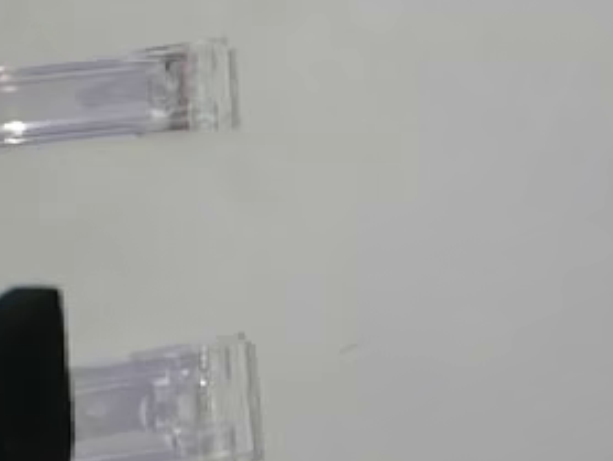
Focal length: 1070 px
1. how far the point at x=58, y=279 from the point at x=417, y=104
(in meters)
Just about 0.14 meters.
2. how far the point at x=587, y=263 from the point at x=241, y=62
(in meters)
Just about 0.15 meters.
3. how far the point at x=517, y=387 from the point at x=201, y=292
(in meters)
Just about 0.11 meters.
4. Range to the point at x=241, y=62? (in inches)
Roughly 16 inches from the viewpoint.
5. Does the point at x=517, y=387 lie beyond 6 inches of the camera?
Yes
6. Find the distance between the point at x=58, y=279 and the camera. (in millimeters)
366 millimeters from the camera.
